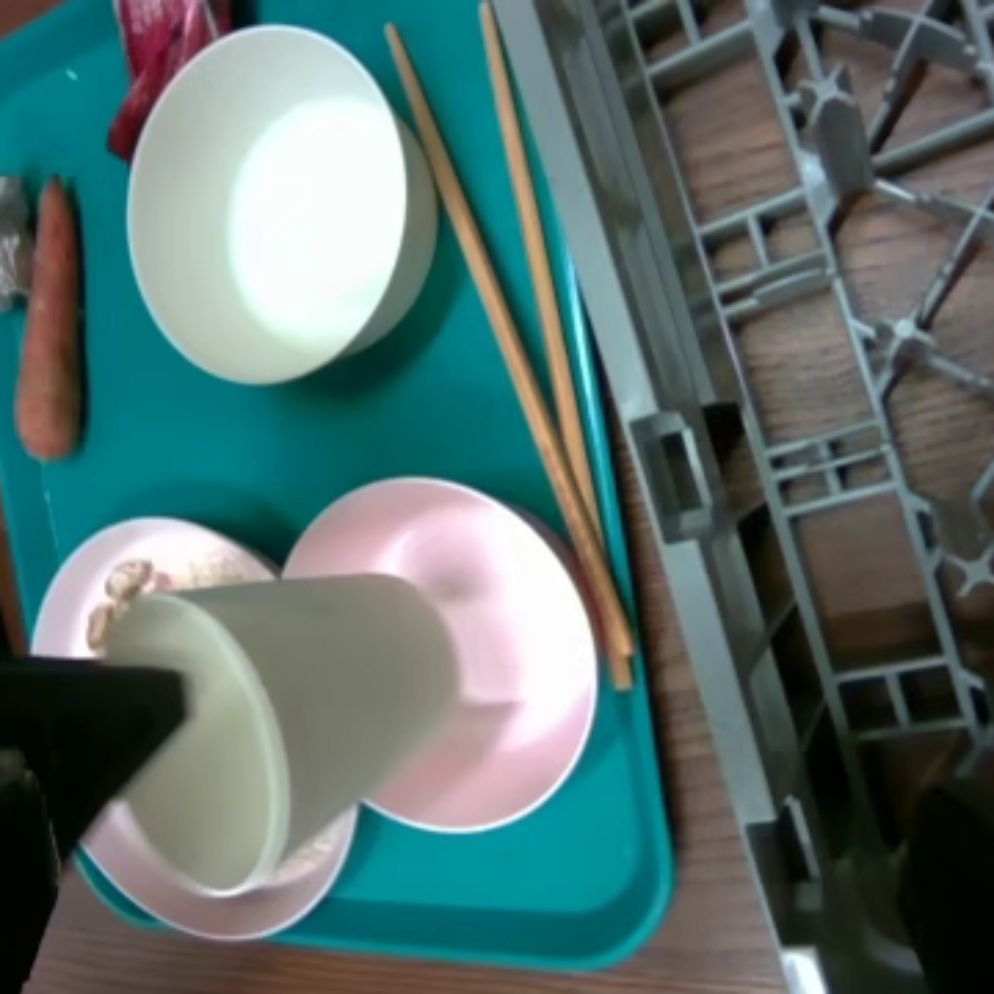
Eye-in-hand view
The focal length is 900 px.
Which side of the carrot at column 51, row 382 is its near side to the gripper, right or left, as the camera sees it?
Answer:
Right
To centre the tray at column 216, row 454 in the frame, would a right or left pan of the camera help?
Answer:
Left
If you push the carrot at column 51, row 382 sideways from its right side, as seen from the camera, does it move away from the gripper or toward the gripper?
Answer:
Away from the gripper
